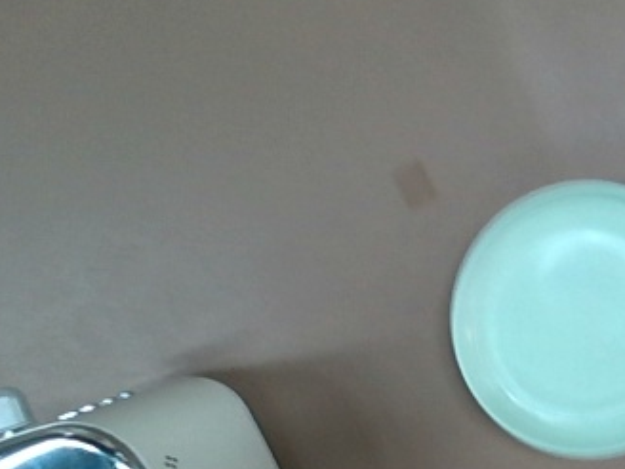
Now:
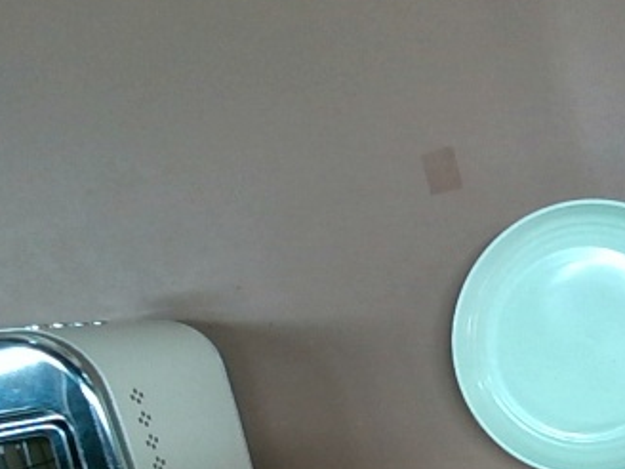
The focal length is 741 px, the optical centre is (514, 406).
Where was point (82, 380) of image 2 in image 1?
[118, 459]
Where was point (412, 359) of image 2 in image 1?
[422, 369]
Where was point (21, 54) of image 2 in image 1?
[6, 153]
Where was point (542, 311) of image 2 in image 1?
[535, 302]
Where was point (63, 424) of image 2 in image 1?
out of view
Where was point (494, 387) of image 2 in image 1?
[503, 383]
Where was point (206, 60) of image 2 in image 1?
[173, 123]
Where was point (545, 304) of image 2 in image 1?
[538, 294]
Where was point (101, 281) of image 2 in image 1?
[122, 350]
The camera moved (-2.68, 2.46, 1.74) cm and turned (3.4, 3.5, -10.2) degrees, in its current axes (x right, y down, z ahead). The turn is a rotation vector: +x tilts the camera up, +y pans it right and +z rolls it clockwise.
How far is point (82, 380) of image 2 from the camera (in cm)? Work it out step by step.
In image 1: (118, 459)
Lens distortion: small
Corrected for the turn = (118, 459) rotated by (-3.4, -3.5, 10.2) degrees = (49, 428)
Shift in y = 428 - 380 = 48 px
Pixels from centre = 428 - 406 = 22 px
Depth = (focal length * move down - pixels from centre * move ahead) / shift = (741 * 2.46 - 22 * 1.74) / 48 = (1822.86 - 38.28) / 48 = 1784.58 / 48 = 37.2 cm
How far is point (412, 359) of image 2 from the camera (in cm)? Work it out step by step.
In image 1: (422, 369)
Lens distortion: small
Corrected for the turn = (422, 369) rotated by (-3.4, -3.5, 10.2) degrees = (380, 393)
Shift in y = 393 - 359 = 34 px
Pixels from centre = 393 - 406 = -13 px
Depth = (focal length * move down - pixels from centre * move ahead) / shift = (741 * 2.46 - (-13) * 1.74) / 34 = (1822.86 - (-22.62)) / 34 = 1845.48 / 34 = 54.3 cm
